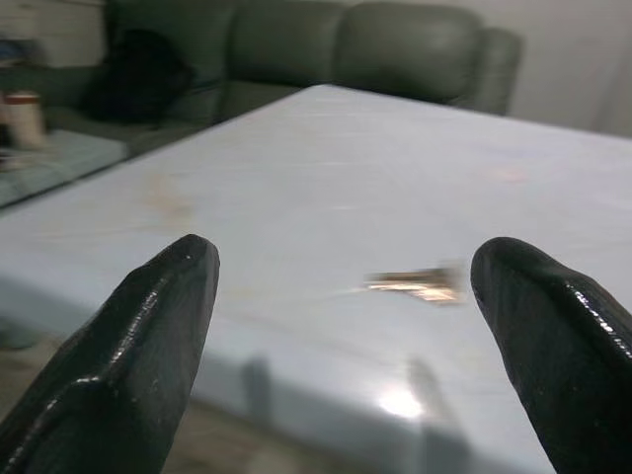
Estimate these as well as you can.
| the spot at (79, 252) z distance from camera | 268 millimetres |
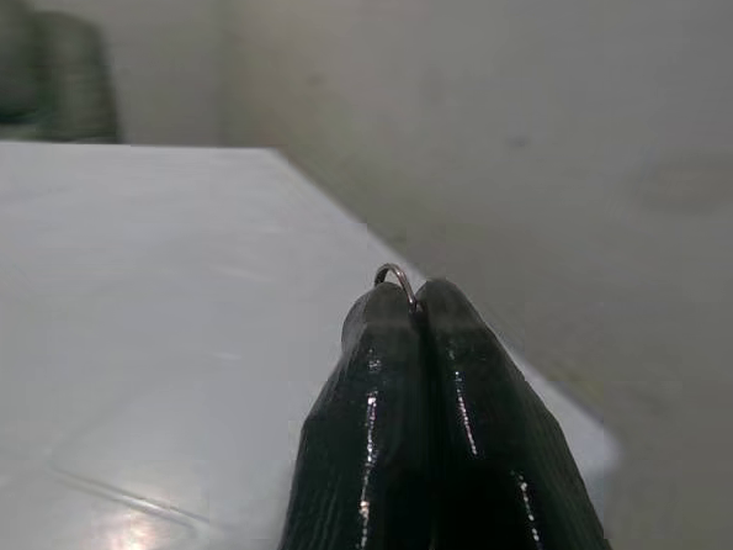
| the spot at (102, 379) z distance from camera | 277 millimetres |
